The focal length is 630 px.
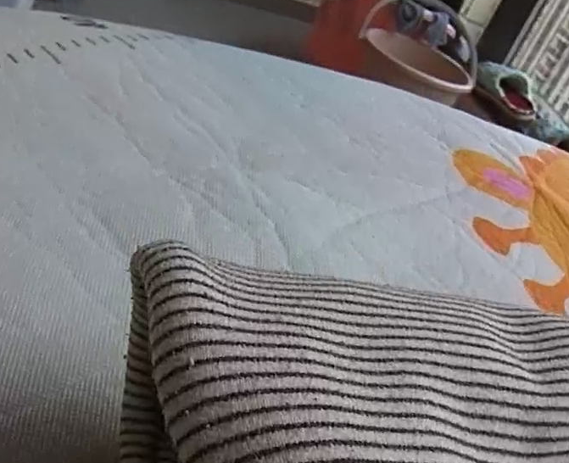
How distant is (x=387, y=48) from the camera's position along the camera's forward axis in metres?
1.573

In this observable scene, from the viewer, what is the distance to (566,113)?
4.672 ft

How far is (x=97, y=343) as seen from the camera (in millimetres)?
181

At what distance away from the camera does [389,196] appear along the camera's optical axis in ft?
1.030

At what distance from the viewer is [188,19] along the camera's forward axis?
192.9 centimetres

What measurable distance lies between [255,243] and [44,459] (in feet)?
0.400

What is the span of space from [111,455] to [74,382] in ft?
0.084

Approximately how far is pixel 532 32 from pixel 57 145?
5.340 ft

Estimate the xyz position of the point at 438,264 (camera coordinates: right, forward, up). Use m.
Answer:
(0.070, 0.282, -0.014)

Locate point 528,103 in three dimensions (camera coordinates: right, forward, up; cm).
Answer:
(60.8, 150.8, 34.2)

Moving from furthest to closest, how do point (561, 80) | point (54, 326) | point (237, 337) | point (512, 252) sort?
point (561, 80), point (512, 252), point (54, 326), point (237, 337)

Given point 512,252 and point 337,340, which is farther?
point 512,252

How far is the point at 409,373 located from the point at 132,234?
12.8 centimetres

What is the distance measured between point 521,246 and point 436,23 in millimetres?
1386

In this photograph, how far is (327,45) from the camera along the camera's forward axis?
5.542 ft

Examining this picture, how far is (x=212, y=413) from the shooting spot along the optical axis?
4.28 inches

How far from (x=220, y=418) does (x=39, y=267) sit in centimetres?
11.7

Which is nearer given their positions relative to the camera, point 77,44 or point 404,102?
point 77,44

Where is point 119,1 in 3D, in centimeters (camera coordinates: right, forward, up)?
(-52.9, 188.5, 74.1)

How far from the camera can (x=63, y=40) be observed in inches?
12.86

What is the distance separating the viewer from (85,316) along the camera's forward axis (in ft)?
0.619

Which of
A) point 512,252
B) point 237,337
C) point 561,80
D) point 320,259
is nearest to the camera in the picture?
point 237,337
